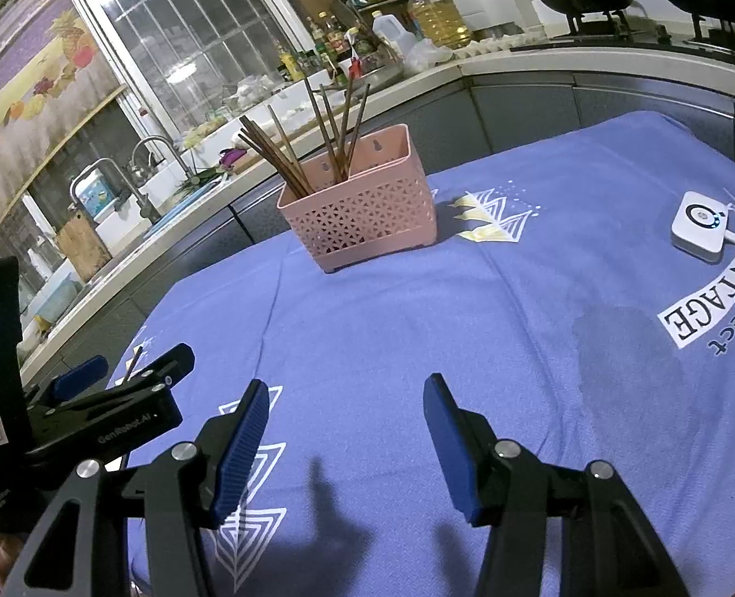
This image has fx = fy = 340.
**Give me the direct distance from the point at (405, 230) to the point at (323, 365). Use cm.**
17.0 centimetres

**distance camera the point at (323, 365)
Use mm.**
314 millimetres

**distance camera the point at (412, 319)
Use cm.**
30.9 centimetres

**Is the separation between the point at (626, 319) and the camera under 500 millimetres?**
yes

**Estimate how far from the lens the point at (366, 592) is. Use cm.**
15.3 centimetres

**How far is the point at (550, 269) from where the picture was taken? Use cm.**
27.6 centimetres

